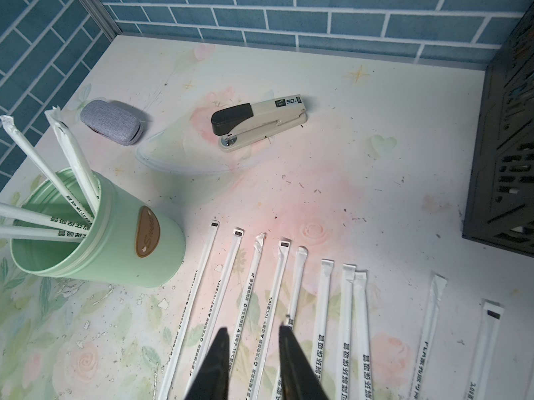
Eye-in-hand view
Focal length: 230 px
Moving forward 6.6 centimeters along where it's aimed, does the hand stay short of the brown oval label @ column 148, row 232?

Yes

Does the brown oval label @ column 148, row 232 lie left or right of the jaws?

Left

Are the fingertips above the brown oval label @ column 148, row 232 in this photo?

No

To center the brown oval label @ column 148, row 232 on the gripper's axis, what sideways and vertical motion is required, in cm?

Left by 12.1 centimeters, down by 5.8 centimeters

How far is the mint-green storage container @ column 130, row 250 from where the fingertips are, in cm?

About 20.2 centimeters

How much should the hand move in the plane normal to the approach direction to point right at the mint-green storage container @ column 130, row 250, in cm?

Left by 13.2 centimeters, down by 6.3 centimeters

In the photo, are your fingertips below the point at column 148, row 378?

No

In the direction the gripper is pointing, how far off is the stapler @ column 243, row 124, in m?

About 0.307 meters

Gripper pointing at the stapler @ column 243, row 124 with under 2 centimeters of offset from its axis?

No

